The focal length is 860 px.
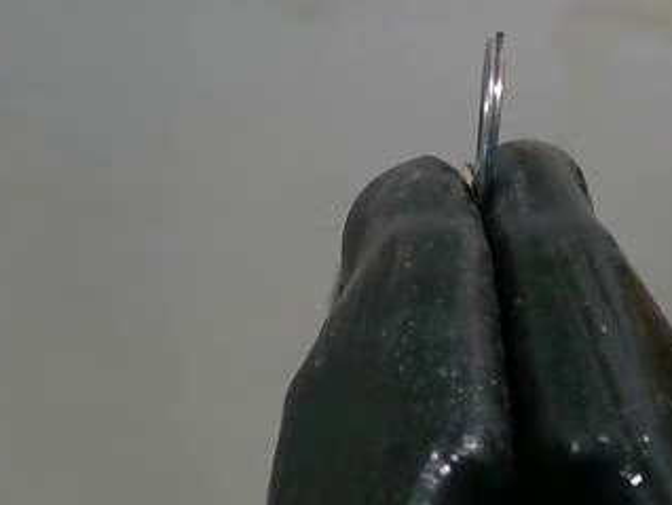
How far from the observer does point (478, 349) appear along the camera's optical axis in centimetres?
6.3

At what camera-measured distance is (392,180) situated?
0.091 m

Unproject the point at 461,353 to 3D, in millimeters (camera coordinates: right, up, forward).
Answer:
(9, -7, 62)

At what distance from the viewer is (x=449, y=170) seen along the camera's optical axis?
94 millimetres

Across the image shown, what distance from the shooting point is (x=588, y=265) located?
7.0 cm

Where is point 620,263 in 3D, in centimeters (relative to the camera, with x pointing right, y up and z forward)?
(2.5, -0.1, 7.4)

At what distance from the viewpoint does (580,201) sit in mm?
83

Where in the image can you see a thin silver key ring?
[491,98]

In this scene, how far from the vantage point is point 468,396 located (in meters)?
0.060

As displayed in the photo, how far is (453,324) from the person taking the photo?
0.212 feet

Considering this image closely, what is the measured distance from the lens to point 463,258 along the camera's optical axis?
0.071 meters
